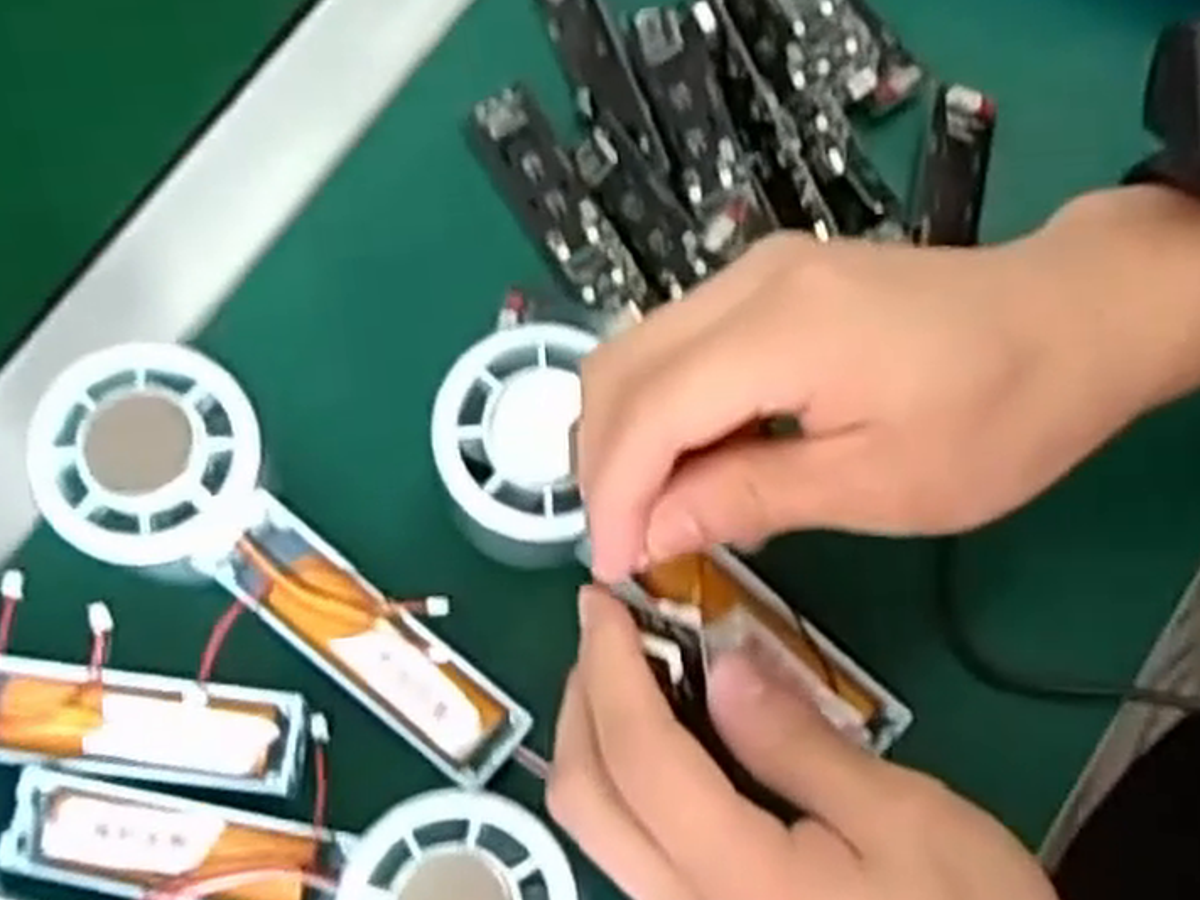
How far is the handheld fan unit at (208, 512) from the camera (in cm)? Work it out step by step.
Opposite edges: (30, 418), (530, 724)
Actual span: about 15.8 cm
Apparent span = sqrt((530 - 30)^2 + (724 - 418)^2) = 586 px
Focal length: about 1330 px
Distance = focal length * actual span / apparent span = 1330 * 15.8 / 586 = 35.9 cm
